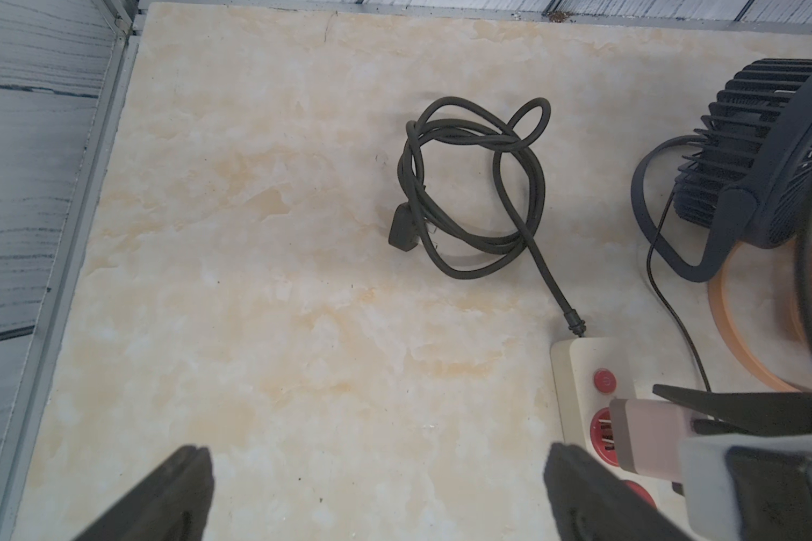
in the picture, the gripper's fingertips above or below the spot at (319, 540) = Above.
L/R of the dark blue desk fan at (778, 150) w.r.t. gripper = Right.
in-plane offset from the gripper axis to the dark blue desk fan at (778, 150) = Right by 26cm / up by 4cm.
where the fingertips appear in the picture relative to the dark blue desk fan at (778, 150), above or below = Below.
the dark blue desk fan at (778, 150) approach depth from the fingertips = 17cm.
